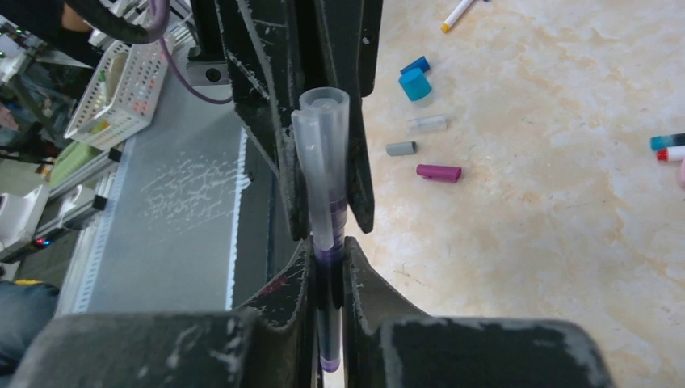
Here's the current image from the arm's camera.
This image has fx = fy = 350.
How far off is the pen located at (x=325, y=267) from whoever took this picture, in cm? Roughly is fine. 11 centimetres
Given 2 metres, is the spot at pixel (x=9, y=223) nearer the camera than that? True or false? true
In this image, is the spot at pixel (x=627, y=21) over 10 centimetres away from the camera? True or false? true
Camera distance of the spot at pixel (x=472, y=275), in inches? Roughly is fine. 11 inches
